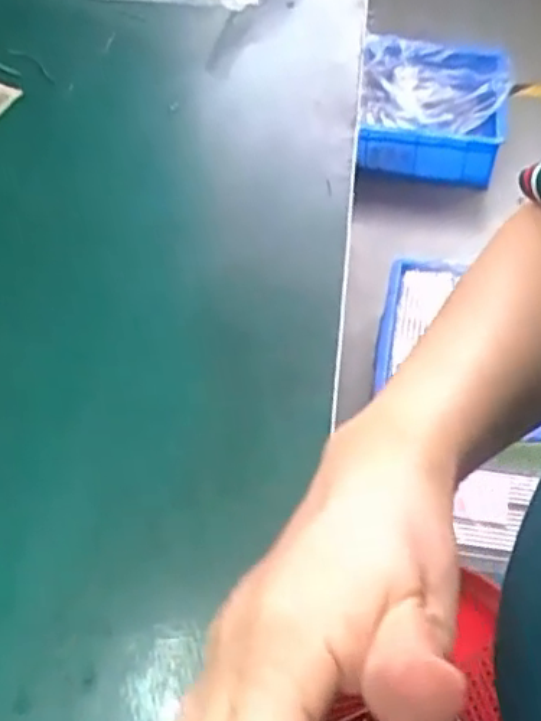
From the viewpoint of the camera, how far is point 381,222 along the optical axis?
4.865 feet

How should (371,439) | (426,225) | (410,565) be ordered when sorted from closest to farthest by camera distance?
(410,565) → (371,439) → (426,225)

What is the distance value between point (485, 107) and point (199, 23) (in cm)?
119.1

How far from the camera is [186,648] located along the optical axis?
0.284 meters

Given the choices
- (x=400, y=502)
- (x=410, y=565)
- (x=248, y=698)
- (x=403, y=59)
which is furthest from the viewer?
(x=403, y=59)

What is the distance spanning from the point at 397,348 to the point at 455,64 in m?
0.767

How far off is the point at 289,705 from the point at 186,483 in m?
0.464

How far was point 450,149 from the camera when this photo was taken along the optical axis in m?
1.576

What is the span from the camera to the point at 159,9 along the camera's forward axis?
55.0 cm

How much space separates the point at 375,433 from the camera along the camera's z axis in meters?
0.271

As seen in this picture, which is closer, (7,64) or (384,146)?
(7,64)

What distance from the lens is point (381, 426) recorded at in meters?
0.275

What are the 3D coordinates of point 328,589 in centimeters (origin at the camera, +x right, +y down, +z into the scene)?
(1.5, 5.9, 20.7)

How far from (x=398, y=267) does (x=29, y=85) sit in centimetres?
85.6

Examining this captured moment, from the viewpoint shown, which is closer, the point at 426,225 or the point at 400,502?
the point at 400,502

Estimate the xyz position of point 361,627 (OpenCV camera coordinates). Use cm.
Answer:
(2.2, 6.6, 19.6)

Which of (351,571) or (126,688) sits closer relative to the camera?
(351,571)

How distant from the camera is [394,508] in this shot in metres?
0.235

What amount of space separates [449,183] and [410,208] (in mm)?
105

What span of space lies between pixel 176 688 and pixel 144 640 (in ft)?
0.068

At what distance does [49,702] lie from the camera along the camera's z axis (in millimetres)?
272

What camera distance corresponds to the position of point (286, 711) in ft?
0.605

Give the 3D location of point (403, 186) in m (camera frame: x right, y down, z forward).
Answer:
(0.248, -0.318, 1.544)
